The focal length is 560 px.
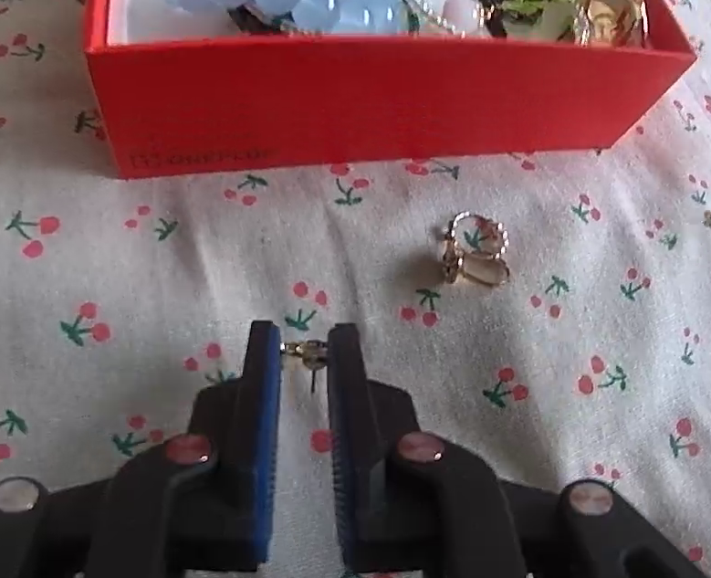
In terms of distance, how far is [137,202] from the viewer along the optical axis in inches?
5.73

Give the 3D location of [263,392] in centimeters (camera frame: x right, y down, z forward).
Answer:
(-1.6, 1.8, 9.6)

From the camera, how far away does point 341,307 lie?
150mm

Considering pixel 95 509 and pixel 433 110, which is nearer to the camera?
pixel 95 509

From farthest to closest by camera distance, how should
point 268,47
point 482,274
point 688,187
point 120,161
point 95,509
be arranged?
point 688,187 → point 482,274 → point 120,161 → point 268,47 → point 95,509

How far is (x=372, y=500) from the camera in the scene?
77 mm

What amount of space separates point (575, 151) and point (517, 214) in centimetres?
4.2

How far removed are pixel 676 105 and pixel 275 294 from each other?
18.7cm

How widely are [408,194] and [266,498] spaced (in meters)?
0.110

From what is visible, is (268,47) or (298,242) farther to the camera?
(298,242)

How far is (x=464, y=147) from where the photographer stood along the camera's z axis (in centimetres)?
17.2

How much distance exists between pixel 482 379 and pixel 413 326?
24 mm

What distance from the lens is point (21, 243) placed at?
0.422 feet

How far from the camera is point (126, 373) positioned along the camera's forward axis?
128 mm

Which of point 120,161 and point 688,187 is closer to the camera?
point 120,161

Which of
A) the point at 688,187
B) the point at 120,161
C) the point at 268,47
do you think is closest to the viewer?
the point at 268,47

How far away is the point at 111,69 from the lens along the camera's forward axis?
105 mm

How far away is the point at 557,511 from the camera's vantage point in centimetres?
7.5

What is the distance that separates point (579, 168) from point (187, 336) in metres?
0.139

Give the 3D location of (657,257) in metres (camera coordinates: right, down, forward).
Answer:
(0.104, -0.007, 0.174)

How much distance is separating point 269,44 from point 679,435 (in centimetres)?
16.4

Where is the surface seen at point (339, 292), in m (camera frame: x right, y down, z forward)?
(-0.004, 0.001, 0.151)

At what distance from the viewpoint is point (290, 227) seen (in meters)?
0.153
